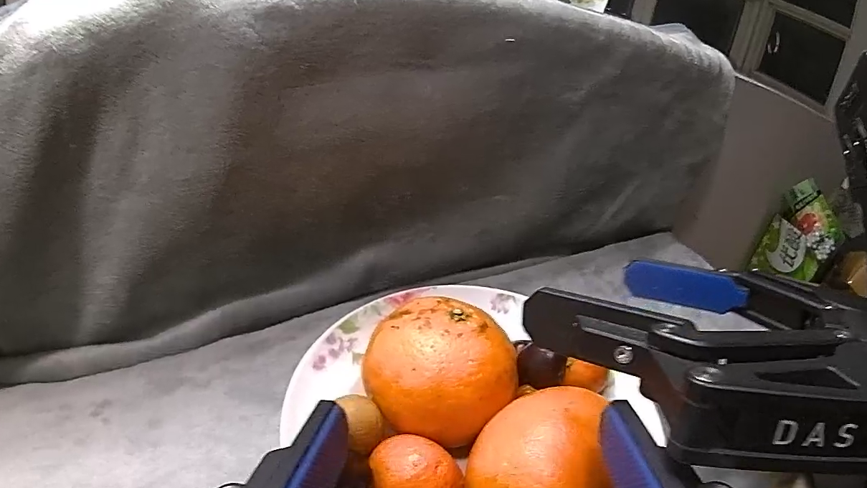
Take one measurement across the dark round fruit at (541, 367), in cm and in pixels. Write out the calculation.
Physical size ≈ 2.2 cm
Edges: (517, 360), (563, 375)
Apparent size = √((563 - 517)² + (375 - 360)²) = 48 px
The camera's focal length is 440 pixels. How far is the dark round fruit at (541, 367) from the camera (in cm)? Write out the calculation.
Depth = focal length · physical size / apparent size = 440 · 2.2 / 48 = 20.2 cm
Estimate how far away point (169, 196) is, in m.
0.17
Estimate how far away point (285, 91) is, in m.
0.18
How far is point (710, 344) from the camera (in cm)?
9.4
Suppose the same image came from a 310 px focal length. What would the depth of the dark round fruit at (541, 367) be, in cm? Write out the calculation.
Depth = focal length · physical size / apparent size = 310 · 2.2 / 48 = 14.2 cm
